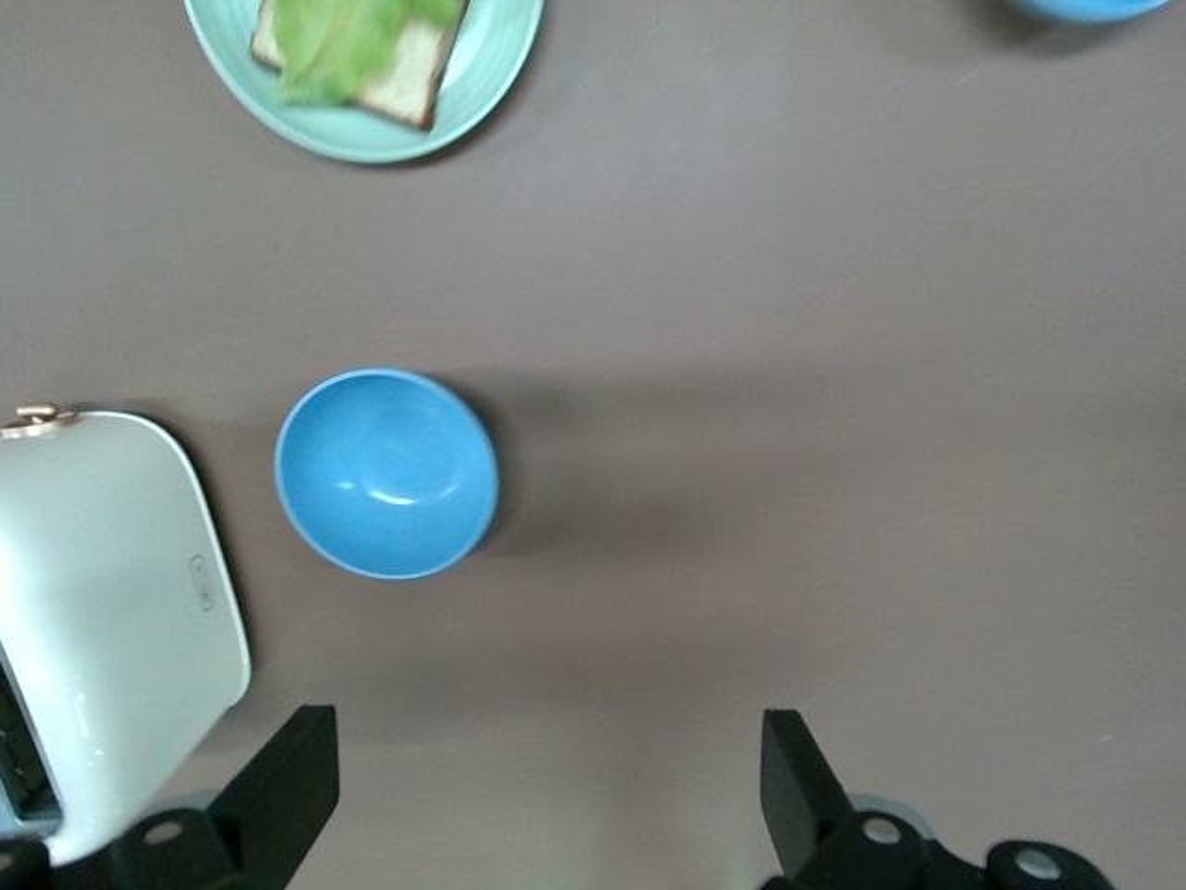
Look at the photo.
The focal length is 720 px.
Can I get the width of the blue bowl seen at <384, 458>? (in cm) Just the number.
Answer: 13.6
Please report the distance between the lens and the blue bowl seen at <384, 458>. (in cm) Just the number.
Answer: 47.7
